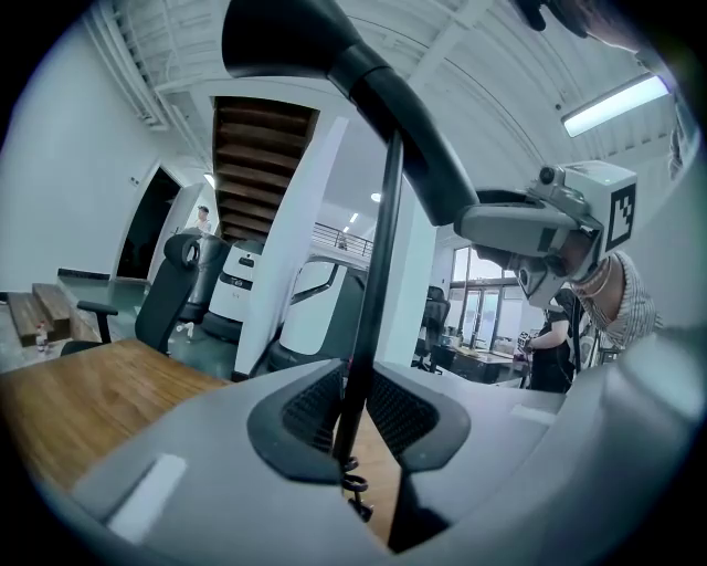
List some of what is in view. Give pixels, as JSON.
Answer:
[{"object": "thin black stem", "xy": [379, 265]}]

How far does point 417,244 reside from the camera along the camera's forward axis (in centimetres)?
104.0

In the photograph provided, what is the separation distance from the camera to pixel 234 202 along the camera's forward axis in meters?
2.178

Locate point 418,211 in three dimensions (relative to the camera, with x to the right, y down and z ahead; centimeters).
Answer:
(45.3, -48.3, 106.6)

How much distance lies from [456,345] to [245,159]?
10.402 ft

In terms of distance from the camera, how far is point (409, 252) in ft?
3.347

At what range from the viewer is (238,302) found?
152.2cm

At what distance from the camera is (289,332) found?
4.206 feet

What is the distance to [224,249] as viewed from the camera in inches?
73.12

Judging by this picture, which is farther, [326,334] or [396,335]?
[326,334]

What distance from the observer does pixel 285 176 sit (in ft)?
6.313

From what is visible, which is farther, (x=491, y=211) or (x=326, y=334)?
(x=326, y=334)

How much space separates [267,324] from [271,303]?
8.20 inches

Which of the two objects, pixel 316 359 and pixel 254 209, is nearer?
pixel 316 359

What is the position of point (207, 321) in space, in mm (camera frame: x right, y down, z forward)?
(-1519, 419, 1387)

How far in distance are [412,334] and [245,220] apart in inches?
115.21

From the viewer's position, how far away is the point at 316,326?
126.4 centimetres

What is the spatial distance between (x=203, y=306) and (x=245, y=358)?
1255 millimetres
